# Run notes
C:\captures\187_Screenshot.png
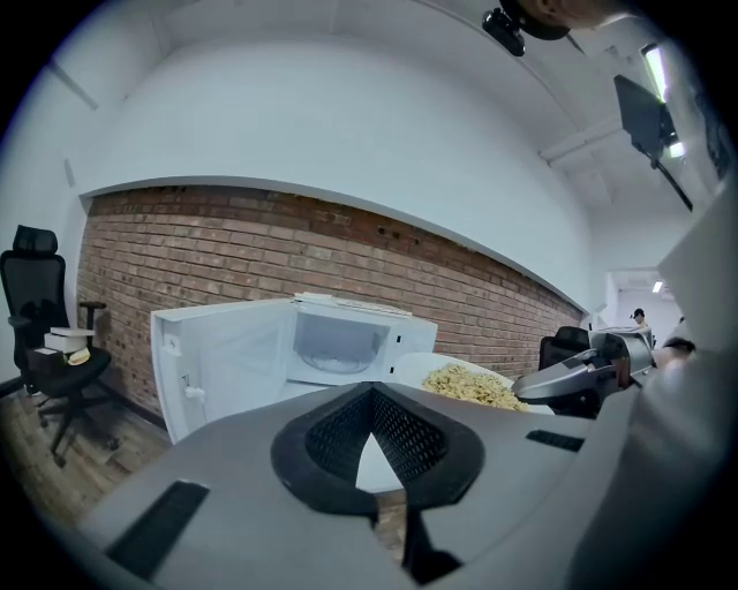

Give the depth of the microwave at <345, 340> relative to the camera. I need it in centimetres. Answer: 74.5cm
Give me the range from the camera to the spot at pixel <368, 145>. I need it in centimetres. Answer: 63.3cm
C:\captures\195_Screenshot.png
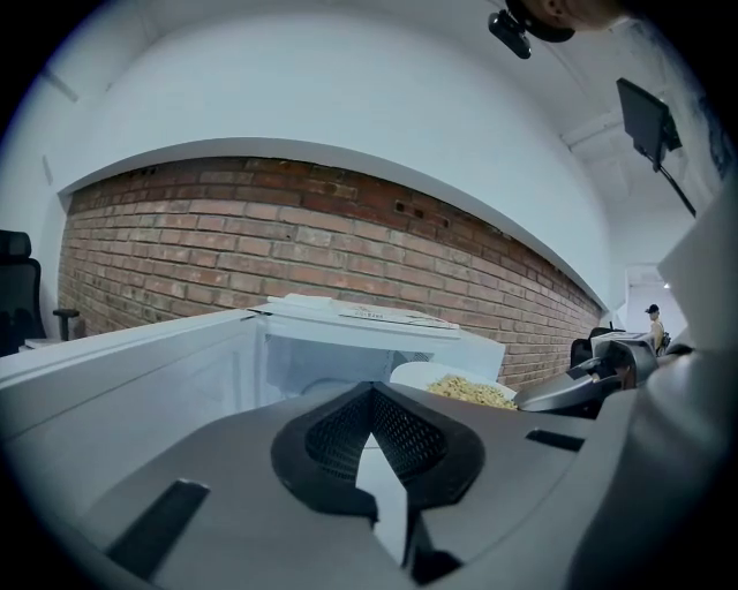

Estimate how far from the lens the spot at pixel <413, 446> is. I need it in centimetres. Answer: 6.7cm
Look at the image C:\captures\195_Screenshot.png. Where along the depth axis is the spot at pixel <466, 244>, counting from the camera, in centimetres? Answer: 63.9cm
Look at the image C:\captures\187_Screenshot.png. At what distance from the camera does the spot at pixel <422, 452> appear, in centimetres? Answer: 6.0cm
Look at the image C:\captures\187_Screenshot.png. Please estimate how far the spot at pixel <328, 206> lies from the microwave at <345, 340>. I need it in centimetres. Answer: 62.0cm
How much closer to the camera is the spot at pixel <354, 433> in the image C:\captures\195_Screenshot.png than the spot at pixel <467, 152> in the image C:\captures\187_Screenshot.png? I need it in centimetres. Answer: 66.4cm
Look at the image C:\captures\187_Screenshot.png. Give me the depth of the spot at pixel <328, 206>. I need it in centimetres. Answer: 75.2cm
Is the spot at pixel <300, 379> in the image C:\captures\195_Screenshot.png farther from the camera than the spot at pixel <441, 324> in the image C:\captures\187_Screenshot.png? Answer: no
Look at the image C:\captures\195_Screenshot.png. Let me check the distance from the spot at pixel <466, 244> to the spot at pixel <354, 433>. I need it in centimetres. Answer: 74.3cm
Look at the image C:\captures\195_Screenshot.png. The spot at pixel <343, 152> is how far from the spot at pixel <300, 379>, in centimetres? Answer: 63.8cm
